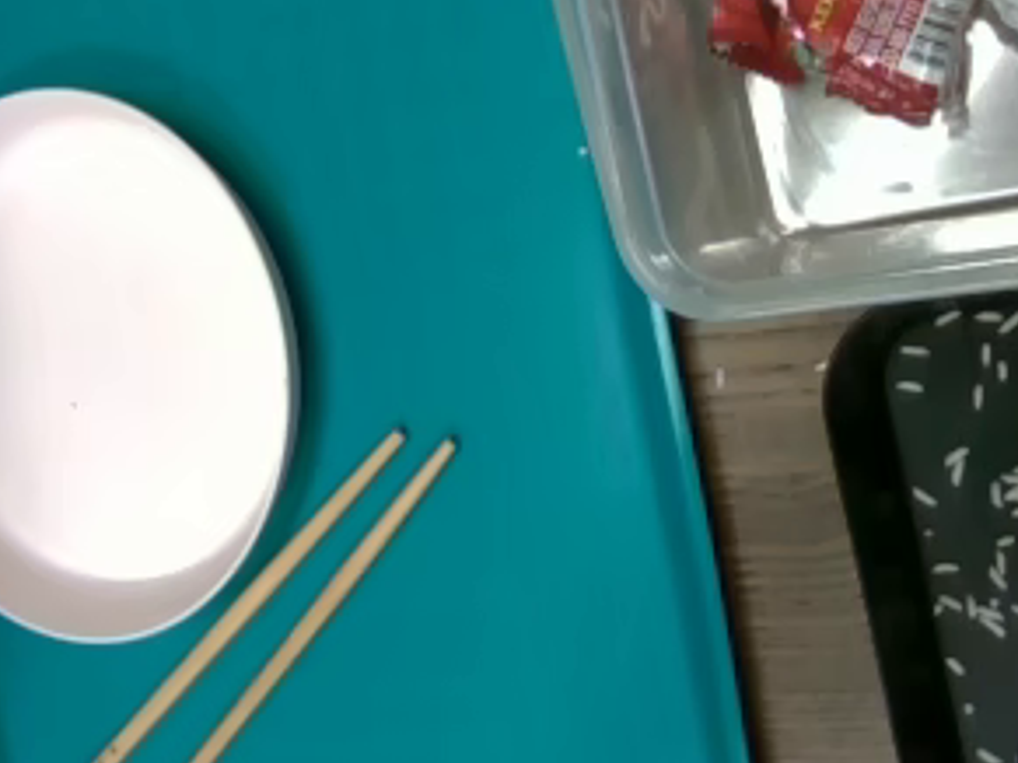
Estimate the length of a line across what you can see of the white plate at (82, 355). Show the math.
True size ≈ 19.0 cm
Opposite edges: (80, 92), (80, 638)
Size in the image = 638 − 92 = 546 px
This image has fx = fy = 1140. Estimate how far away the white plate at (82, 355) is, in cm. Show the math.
Distance from the camera = focal length × true size ÷ size in the image = 1140 × 19.0 ÷ 546 = 39.7 cm
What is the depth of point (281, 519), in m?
0.38
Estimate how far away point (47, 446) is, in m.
0.41
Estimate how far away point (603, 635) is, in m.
0.33
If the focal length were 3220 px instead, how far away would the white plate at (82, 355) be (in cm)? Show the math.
Distance from the camera = focal length × true size ÷ size in the image = 3220 × 19.0 ÷ 546 = 112.1 cm
